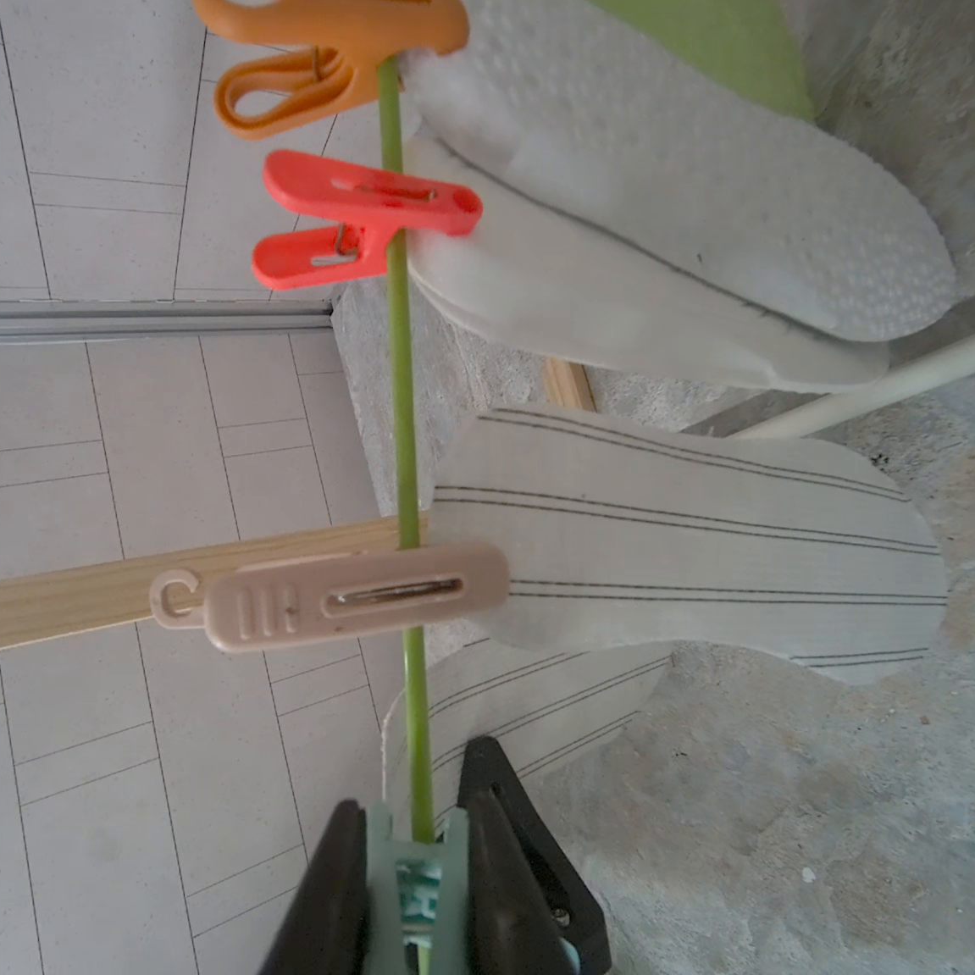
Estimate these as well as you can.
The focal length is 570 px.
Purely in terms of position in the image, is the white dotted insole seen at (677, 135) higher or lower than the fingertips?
higher
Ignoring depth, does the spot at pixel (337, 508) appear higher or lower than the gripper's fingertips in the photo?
higher
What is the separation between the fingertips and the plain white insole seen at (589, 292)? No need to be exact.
5 in
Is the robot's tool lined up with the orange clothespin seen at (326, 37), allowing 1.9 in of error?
no
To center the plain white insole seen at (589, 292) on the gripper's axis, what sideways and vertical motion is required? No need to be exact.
right 2 in / up 3 in
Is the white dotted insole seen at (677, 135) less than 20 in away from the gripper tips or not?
yes
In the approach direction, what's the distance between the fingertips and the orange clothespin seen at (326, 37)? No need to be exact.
3 in
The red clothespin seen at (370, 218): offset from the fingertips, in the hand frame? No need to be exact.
left 0 in / up 3 in / forward 2 in
